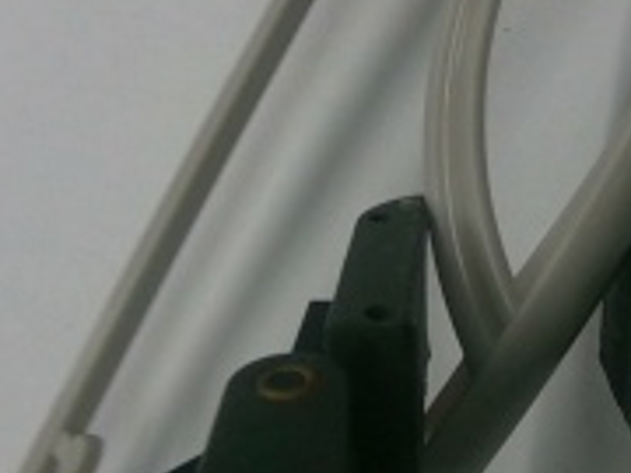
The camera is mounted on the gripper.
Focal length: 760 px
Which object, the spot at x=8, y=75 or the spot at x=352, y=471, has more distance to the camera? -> The spot at x=8, y=75.
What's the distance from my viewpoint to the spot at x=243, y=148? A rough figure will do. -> Roughly 19 cm.
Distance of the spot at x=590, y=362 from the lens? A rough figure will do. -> Roughly 12 cm.
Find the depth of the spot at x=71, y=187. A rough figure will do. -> Roughly 22 cm.
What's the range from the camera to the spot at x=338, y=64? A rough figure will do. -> Roughly 18 cm.
